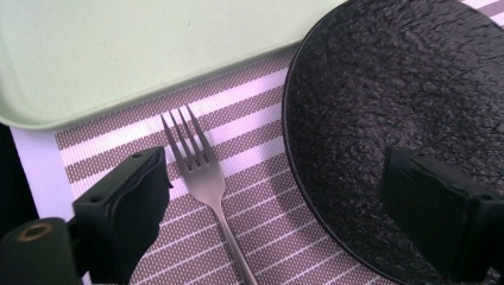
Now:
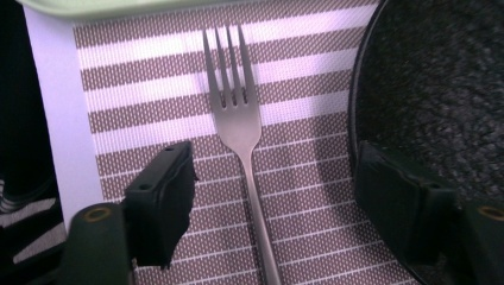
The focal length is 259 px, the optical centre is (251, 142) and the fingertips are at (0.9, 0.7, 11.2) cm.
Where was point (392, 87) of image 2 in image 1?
[316, 125]
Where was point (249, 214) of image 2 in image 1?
[231, 254]
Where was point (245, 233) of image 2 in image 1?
[230, 272]
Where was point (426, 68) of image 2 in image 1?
[337, 105]
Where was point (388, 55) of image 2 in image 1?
[305, 103]
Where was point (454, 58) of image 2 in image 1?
[355, 94]
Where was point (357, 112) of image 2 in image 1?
[292, 151]
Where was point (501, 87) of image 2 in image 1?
[395, 107]
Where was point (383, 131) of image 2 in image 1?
[317, 160]
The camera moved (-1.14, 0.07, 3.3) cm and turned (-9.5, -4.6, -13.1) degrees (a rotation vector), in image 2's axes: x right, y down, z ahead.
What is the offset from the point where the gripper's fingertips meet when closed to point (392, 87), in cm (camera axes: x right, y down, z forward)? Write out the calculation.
In image 1: (316, 125)
Lens distortion: small
With the camera's turn undone = (316, 125) rotated by (9.5, 4.6, 13.1) degrees = (347, 99)
Parallax in x = 347 − 392 = -45 px
Pixels from centre = 347 − 251 = 96 px
Depth = (focal length × move right − pixels from centre × move ahead) ÷ parallax = (259 × (-1.14) − 96 × 3.3) ÷ (-45) = (-295.26 − 316.8) ÷ (-45) = -612.06 ÷ (-45) = 13.6 cm
Right of the camera = (x − centre x) × depth ÷ focal length = (392 − 251) × 13.6 ÷ 259 = 7.4 cm
Down from the camera = (y − centre y) × depth ÷ focal length = (87 − 142) × 13.6 ÷ 259 = -2.9 cm
Offset = (right, down, depth) − fingertips = (7.4, -2.9, 13.6) − (0.9, 0.7, 11.2) = (6.5, -3.6, 2.4) cm
Between the fingers? no
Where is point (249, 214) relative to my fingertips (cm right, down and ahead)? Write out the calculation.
In image 1: (231, 254)
Lens distortion: small, but the parallax is too slight for a reliable depth
Depth ≈ 14.1 cm
Right of the camera = (x − centre x) × depth ÷ focal length = (249 − 251) × 14.1 ÷ 259 = -0.1 cm
Down from the camera = (y − centre y) × depth ÷ focal length = (214 − 142) × 14.1 ÷ 259 = 3.9 cm
Offset = (right, down, depth) − fingertips = (-0.1, 3.9, 14.1) − (0.9, 0.7, 11.2) = (-1.0, 3.2, 2.9) cm
Between the fingers? no
